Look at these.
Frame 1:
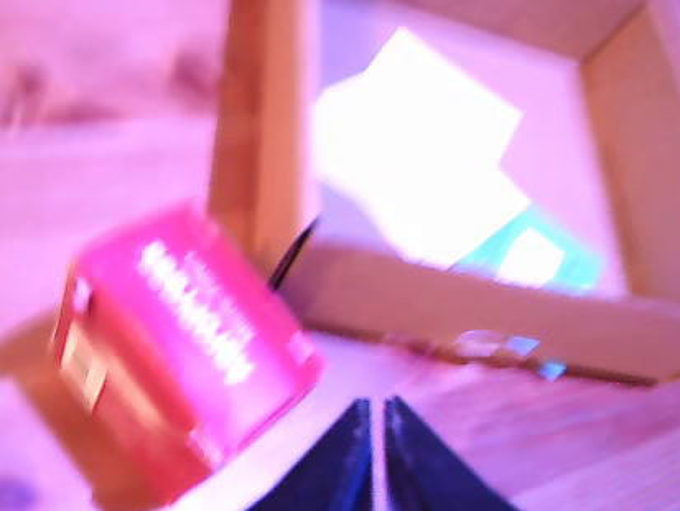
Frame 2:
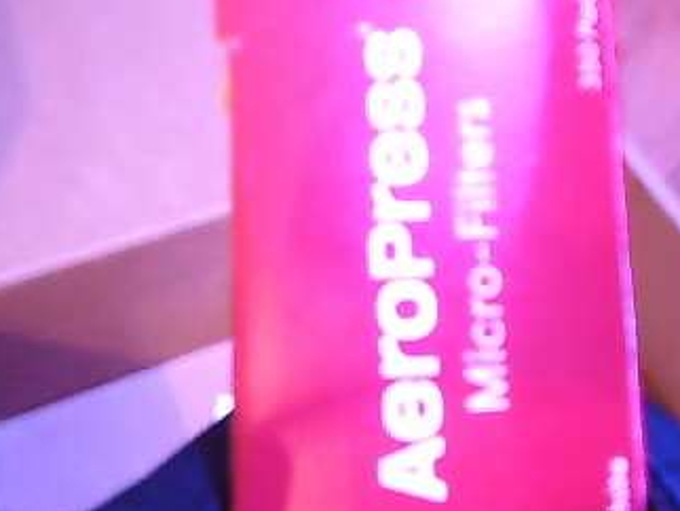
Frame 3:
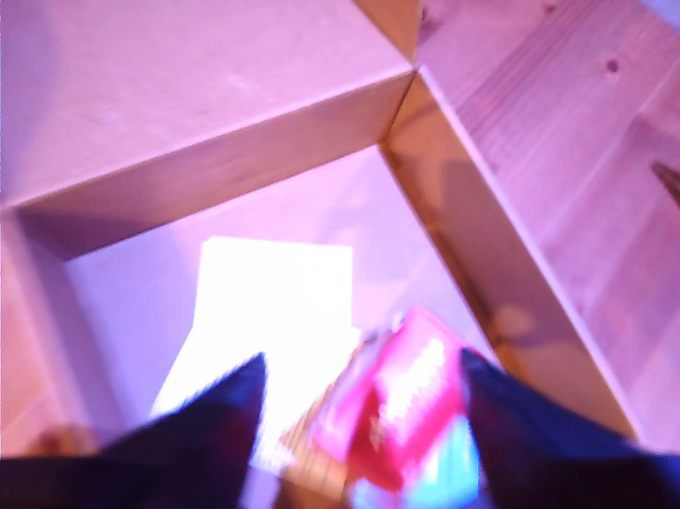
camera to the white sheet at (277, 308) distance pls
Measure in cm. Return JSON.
{"result_cm": 28.9}
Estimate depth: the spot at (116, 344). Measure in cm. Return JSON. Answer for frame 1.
{"result_cm": 20.1}
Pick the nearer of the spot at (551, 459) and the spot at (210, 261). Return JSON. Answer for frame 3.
{"result": "spot at (551, 459)"}
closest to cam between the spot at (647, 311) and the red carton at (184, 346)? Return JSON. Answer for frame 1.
{"result": "red carton at (184, 346)"}
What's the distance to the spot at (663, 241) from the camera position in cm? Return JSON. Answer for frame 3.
{"result_cm": 33.4}
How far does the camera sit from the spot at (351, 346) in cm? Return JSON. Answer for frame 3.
{"result_cm": 28.4}
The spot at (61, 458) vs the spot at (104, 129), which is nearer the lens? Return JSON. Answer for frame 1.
{"result": "spot at (61, 458)"}
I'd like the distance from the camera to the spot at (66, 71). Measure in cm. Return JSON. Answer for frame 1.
{"result_cm": 31.3}
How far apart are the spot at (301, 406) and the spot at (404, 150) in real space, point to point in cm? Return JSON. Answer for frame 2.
{"result_cm": 2.3}
